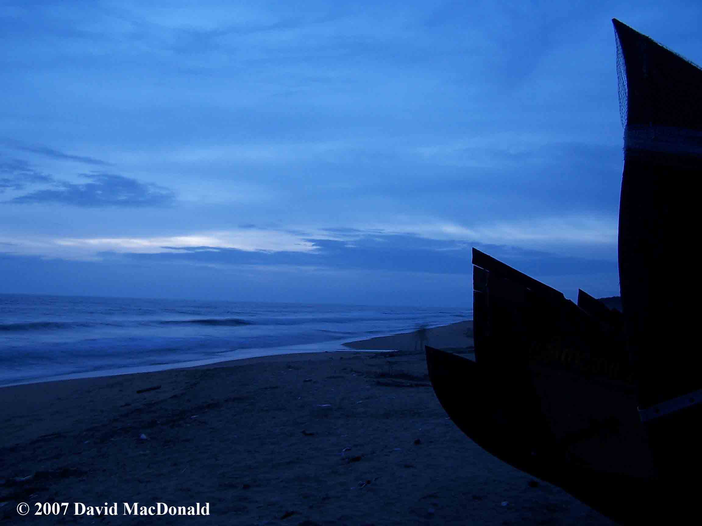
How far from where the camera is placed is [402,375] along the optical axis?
358 inches

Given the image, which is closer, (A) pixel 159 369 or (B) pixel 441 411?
(B) pixel 441 411

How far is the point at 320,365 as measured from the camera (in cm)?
1060

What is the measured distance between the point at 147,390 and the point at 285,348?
10159 millimetres

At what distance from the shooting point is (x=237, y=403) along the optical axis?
22.4 feet

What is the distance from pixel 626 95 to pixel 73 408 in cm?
786

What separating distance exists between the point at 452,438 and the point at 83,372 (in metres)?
10.6

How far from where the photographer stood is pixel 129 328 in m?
26.5

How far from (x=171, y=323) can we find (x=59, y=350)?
17026mm

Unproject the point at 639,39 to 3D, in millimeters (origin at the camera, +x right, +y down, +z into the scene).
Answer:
(1216, -944, 2035)

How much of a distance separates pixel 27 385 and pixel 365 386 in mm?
6812

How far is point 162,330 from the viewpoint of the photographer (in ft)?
86.7

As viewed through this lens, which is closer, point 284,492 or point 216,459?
point 284,492

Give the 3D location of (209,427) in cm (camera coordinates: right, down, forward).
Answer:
(-163, 190, 556)

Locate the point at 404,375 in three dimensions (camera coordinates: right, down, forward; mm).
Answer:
(991, 2105, 9008)

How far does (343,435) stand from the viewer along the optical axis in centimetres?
496

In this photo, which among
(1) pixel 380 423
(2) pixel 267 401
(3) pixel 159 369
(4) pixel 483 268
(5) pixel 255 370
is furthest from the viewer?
(3) pixel 159 369

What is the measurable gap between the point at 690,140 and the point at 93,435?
20.0ft

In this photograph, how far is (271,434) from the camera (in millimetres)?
5090

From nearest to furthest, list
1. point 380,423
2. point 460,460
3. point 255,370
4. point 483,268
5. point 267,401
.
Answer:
point 483,268 < point 460,460 < point 380,423 < point 267,401 < point 255,370

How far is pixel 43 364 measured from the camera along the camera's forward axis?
1325 centimetres

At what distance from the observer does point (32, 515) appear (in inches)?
135

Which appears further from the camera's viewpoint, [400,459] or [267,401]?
[267,401]
